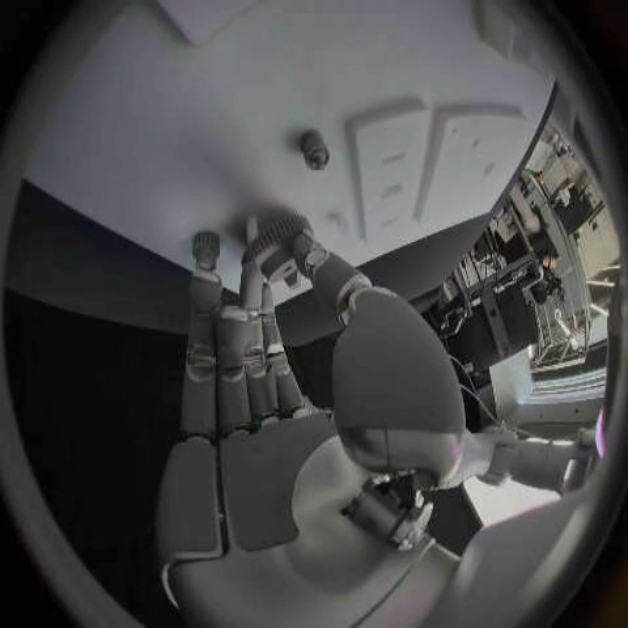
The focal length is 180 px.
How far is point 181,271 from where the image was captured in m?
0.147

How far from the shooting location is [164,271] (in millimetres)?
137

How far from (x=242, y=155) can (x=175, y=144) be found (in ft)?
0.125

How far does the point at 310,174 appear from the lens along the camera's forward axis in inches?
4.14

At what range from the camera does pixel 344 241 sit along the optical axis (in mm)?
184

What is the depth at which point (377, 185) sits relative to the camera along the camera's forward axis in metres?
0.116

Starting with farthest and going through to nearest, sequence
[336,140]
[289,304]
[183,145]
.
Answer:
[289,304]
[336,140]
[183,145]

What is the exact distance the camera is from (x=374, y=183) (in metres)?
0.115

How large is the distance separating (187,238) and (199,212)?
0.025 m

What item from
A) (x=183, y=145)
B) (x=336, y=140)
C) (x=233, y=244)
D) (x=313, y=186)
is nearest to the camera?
(x=183, y=145)

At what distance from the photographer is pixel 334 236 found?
0.561ft

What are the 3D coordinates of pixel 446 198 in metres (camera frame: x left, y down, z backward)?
(-0.149, -0.100, -0.140)

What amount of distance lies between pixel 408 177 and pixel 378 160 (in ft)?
0.124

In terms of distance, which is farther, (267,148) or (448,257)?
(448,257)

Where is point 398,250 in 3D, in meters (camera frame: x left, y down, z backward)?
(-0.132, -0.075, -0.235)

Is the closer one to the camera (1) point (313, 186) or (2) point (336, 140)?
(2) point (336, 140)

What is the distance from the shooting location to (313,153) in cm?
7.8

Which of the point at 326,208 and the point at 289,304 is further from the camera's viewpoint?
the point at 289,304

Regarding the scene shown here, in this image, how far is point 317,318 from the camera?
0.429m

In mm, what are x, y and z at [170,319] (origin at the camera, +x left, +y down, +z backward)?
(211, 8, -221)

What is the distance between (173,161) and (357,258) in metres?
0.211

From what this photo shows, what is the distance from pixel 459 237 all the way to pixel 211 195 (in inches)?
14.57

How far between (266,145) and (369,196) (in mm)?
86
